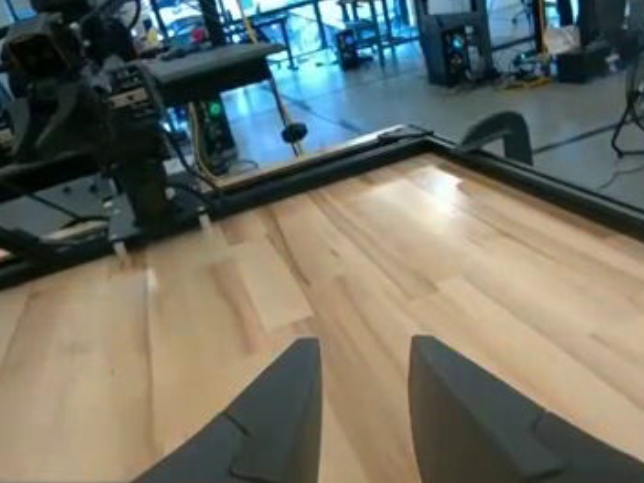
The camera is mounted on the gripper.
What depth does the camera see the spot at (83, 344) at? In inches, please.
~20.5 inches
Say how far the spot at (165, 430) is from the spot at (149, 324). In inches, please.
~6.4 inches
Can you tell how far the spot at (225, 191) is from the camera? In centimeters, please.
~79.3 centimeters
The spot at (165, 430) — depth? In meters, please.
~0.382 meters
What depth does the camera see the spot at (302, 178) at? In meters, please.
~0.773 meters
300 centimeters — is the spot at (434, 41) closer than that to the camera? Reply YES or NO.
NO
